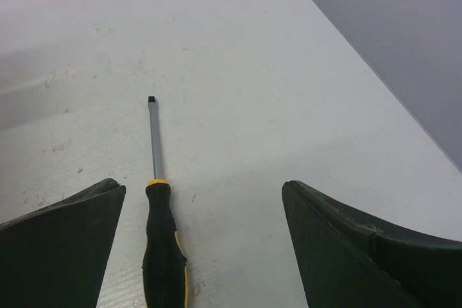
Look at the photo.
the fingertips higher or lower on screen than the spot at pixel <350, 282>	Higher.
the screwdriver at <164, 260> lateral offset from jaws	Left 0.025 m.
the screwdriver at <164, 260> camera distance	0.181 m.
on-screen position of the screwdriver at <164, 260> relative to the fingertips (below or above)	Below.
